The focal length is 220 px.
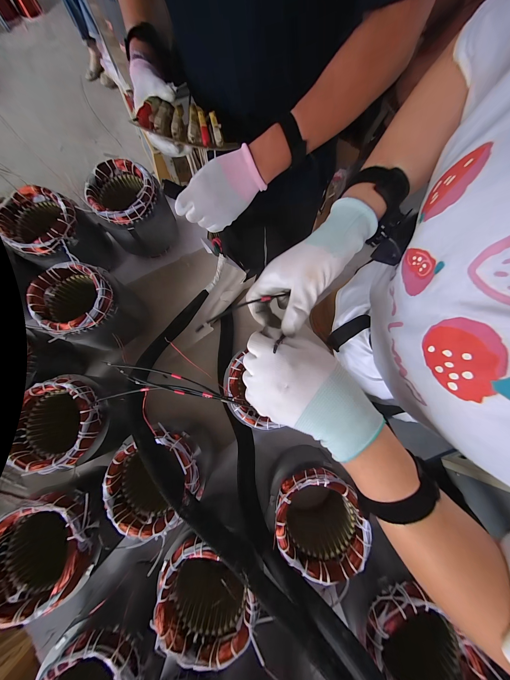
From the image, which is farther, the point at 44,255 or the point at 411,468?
the point at 44,255

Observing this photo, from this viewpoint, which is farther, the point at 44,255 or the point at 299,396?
the point at 44,255

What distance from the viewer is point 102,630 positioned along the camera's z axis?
296 mm

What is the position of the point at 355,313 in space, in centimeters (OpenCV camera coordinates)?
(17.8, -4.7, 37.9)

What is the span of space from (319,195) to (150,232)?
463mm

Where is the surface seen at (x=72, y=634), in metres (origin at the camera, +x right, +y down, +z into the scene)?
(-0.254, 0.409, 0.298)

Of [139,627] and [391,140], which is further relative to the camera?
[139,627]

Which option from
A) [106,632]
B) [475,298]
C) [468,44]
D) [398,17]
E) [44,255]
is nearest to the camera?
[475,298]

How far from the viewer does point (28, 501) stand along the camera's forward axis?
0.31 metres

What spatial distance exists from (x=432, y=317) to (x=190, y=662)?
497 millimetres

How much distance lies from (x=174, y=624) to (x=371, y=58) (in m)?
0.81

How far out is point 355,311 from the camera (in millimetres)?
379

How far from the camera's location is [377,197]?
0.23 meters

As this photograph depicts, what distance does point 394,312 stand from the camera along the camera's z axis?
25.1cm

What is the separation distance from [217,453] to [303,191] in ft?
2.29

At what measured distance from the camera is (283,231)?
66.3 centimetres

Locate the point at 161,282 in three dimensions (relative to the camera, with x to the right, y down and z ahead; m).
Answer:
(-0.250, -0.154, 0.576)

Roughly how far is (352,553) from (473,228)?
421 mm

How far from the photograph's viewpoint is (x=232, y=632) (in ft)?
0.98

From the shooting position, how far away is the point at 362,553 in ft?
0.99

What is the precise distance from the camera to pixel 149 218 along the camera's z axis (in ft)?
1.57

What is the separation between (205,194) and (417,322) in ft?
1.15

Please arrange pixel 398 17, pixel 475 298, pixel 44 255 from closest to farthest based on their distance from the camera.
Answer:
pixel 475 298 → pixel 398 17 → pixel 44 255
